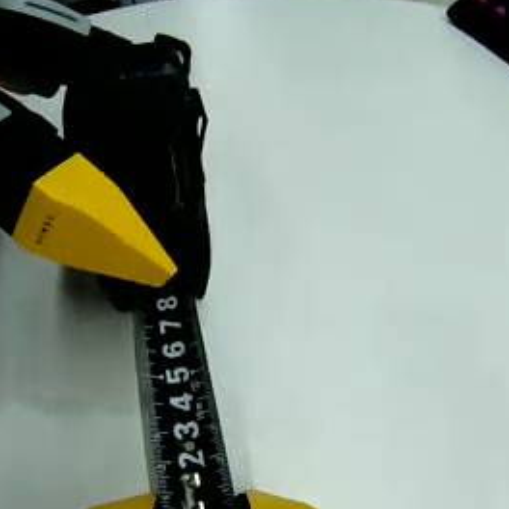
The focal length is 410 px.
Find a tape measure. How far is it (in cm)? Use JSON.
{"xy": [193, 490], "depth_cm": 10.7}
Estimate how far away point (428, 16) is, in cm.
34.9
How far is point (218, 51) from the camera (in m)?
0.298
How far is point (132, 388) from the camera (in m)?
0.153
